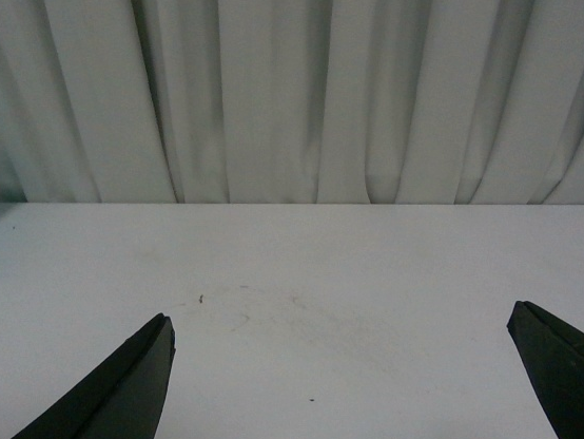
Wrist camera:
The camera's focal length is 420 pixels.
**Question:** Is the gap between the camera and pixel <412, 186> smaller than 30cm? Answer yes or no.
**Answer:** No.

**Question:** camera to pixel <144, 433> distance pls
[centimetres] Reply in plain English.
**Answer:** The camera is separated from pixel <144, 433> by 8.8cm.

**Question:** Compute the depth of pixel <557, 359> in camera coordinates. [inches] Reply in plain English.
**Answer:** Looking through the camera, pixel <557, 359> is about 3.2in away.

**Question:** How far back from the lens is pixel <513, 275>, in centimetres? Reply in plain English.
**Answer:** Pixel <513, 275> sits 53.0cm from the camera.

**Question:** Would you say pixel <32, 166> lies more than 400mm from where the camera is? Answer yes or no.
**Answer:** Yes.

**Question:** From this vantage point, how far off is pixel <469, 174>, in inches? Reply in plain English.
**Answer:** From the lens, pixel <469, 174> is about 25.5in away.

